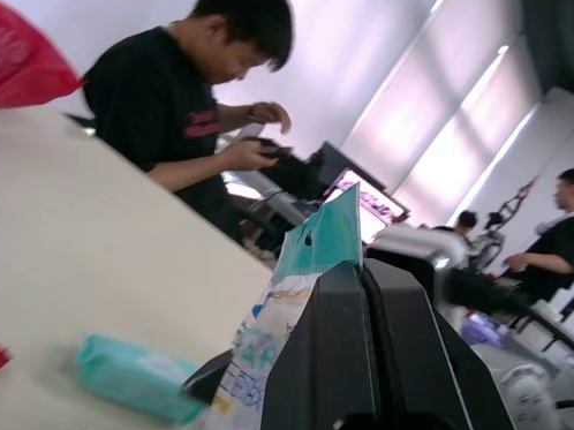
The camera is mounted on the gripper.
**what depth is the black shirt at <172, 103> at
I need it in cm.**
The depth is 96 cm.

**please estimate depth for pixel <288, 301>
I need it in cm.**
Estimated at 13 cm.

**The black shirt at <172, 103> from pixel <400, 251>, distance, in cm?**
Roughly 84 cm.

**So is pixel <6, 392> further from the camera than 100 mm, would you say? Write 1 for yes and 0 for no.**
1

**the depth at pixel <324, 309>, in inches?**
Approximately 3 in.

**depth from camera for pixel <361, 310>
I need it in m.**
That's 0.07 m.

